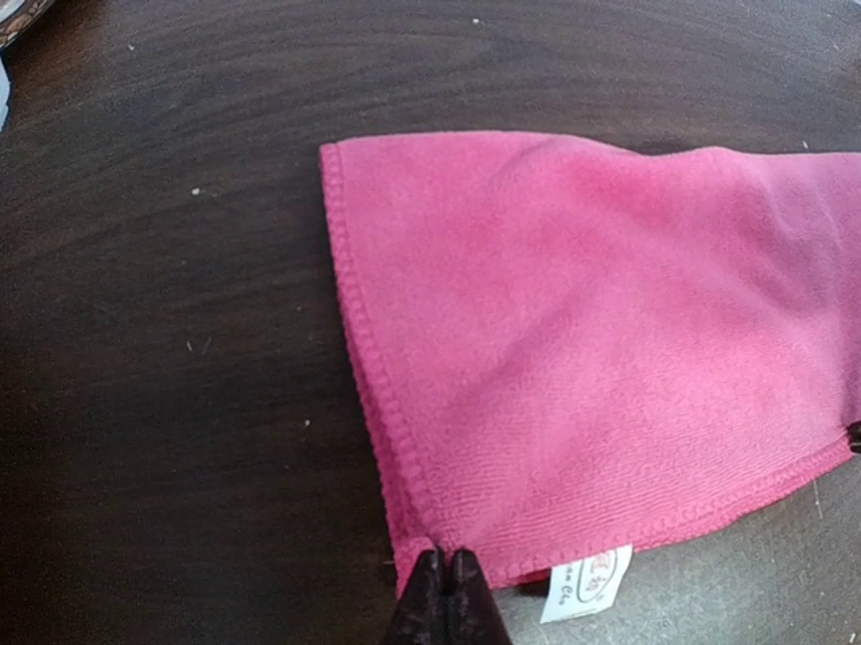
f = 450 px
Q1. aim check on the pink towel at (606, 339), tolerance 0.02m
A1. no

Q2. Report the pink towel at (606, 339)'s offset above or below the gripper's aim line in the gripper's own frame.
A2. 0.032m up

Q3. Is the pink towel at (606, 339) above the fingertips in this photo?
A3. yes

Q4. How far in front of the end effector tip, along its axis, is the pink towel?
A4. 0.055m

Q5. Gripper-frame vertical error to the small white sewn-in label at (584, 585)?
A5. 0.022m down

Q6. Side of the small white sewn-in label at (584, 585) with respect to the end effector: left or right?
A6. right

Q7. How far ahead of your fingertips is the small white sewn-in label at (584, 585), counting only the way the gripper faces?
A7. 0.008m

